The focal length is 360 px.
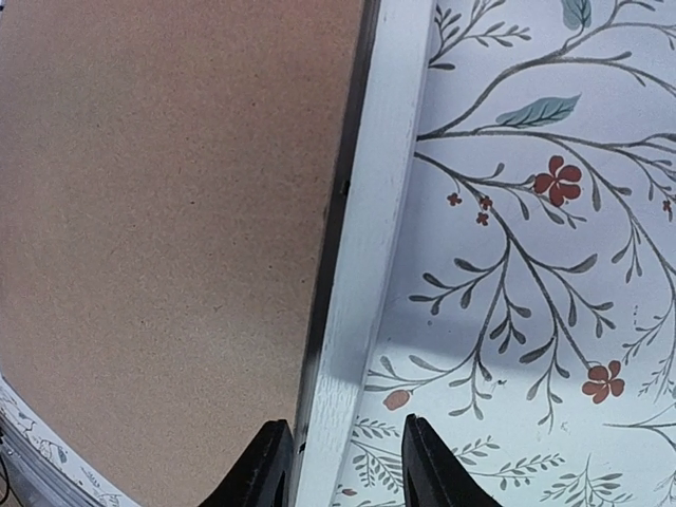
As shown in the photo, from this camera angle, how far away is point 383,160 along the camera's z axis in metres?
0.100

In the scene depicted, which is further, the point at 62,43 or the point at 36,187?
the point at 36,187

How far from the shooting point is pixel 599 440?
0.105m

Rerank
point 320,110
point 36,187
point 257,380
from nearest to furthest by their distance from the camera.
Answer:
point 320,110, point 257,380, point 36,187

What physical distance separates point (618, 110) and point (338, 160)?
9.3cm

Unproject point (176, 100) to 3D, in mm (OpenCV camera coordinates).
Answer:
(-56, -51, 107)

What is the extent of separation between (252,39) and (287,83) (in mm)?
21

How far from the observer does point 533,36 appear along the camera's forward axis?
0.292 ft

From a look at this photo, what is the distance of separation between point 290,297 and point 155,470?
0.471ft

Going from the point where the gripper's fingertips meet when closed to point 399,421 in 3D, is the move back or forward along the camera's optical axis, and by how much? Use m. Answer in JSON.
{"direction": "forward", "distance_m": 0.033}

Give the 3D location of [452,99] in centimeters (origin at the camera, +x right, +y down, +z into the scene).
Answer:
(3.5, -4.7, 10.1)

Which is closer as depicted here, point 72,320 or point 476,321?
point 476,321

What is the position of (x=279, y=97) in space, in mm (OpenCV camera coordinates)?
(-17, -44, 97)

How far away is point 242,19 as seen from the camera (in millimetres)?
96

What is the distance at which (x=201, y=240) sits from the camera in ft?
0.372

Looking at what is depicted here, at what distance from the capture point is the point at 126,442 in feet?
0.515

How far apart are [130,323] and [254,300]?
67 mm

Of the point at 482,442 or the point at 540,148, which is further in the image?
the point at 482,442

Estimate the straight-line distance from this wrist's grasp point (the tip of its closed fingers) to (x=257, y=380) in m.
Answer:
0.040

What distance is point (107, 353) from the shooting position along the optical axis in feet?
0.472

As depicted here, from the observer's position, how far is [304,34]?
3.59 inches

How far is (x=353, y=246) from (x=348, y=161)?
0.025 m

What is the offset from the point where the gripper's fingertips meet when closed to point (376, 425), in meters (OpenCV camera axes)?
(0.013, 0.015, 0.036)

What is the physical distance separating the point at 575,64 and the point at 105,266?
0.193m

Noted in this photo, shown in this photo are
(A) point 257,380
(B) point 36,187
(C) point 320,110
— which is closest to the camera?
(C) point 320,110

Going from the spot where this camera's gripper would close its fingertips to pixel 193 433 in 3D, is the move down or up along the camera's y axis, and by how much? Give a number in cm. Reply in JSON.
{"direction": "down", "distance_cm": 2.7}

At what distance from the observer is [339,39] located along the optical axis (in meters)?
0.089
